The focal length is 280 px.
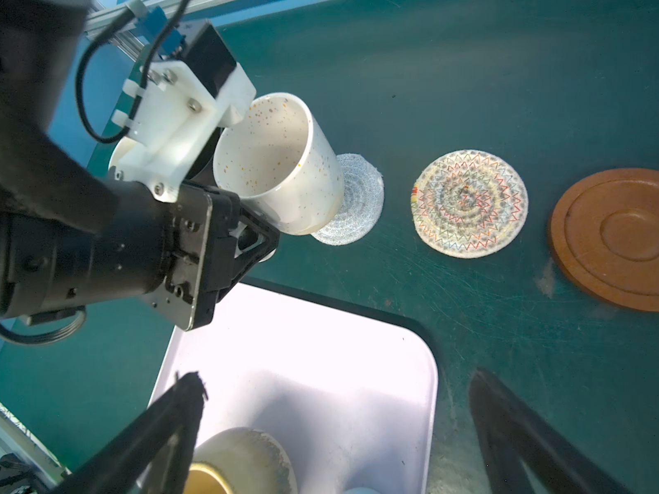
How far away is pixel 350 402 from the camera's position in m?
0.271

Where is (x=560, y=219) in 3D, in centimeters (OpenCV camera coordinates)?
(19.9, -2.3, 23.9)

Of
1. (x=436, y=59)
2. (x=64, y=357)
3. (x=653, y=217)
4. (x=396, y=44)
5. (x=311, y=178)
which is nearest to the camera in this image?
(x=311, y=178)

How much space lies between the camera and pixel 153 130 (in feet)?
0.436

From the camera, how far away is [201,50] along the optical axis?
135 millimetres

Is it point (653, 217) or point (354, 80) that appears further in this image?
point (354, 80)

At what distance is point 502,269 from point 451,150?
0.129 meters

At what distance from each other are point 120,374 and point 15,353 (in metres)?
0.271

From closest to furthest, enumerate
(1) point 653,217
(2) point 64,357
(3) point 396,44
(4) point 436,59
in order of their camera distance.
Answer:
(1) point 653,217 < (4) point 436,59 < (3) point 396,44 < (2) point 64,357

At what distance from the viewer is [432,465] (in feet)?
0.784

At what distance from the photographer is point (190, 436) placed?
92 mm

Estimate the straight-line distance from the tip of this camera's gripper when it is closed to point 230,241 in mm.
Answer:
80

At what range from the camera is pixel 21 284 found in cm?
9.3

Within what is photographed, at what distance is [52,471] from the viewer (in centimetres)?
37.9

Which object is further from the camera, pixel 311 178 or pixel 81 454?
pixel 81 454

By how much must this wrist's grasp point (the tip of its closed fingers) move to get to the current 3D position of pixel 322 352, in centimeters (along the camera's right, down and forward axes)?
(-0.6, 5.6, 19.5)

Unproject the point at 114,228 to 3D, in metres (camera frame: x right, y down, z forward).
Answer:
(-0.088, -0.008, 0.113)

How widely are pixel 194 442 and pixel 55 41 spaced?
0.373ft

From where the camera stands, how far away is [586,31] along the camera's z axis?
0.277 meters

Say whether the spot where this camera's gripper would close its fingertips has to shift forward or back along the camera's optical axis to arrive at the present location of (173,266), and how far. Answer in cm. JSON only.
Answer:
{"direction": "forward", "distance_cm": 4.0}

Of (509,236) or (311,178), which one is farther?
(509,236)

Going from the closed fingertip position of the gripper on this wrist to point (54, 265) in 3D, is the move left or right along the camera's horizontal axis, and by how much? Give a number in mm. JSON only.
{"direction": "left", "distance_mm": 96}

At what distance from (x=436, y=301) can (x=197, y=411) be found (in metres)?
0.225

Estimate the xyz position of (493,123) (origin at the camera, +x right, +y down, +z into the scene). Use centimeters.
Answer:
(17.5, -12.4, 28.9)

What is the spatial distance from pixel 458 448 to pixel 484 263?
147 mm

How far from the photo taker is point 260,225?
0.203 metres

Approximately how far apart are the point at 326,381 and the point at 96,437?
0.327 m
